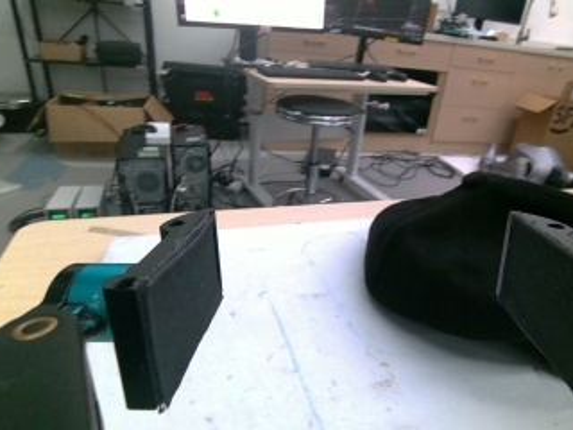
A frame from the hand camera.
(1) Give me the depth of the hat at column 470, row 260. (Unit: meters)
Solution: 0.274
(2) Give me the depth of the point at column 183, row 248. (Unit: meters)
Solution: 0.082
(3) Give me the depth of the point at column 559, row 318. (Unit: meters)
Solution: 0.076
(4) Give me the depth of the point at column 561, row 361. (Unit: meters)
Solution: 0.075
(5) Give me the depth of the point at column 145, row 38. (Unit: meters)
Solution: 2.629
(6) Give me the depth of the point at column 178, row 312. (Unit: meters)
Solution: 0.078
